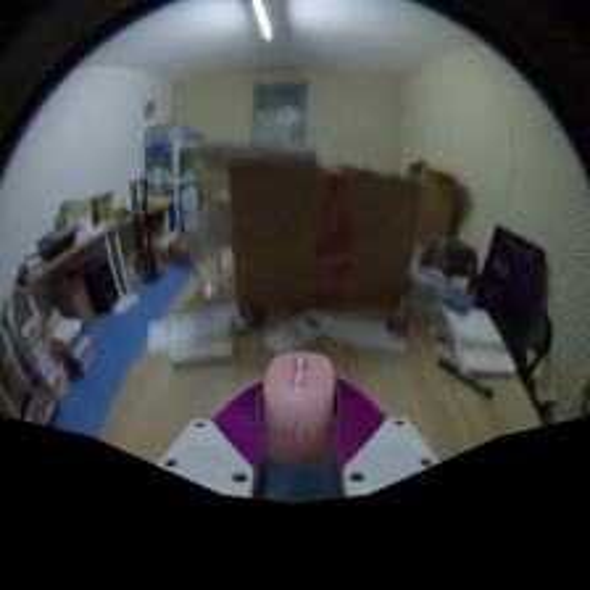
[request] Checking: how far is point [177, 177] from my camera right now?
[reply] 2.598 metres
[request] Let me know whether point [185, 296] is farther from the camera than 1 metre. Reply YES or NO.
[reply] NO
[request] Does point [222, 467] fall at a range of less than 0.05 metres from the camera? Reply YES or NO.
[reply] NO
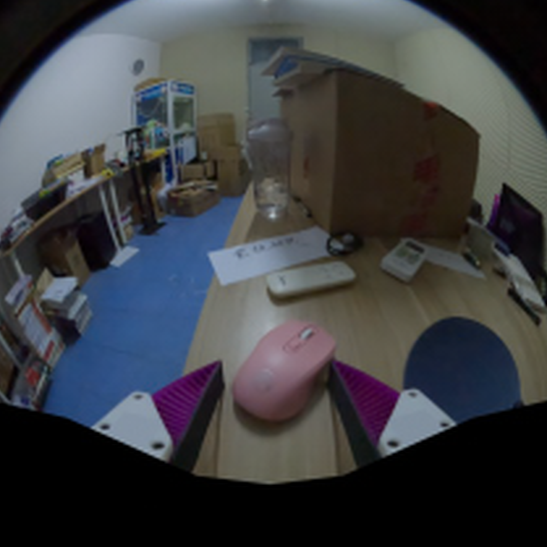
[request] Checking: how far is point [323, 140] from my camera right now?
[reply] 0.355 metres
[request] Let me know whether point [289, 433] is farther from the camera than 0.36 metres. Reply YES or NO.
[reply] NO
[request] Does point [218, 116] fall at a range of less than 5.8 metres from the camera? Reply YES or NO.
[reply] YES
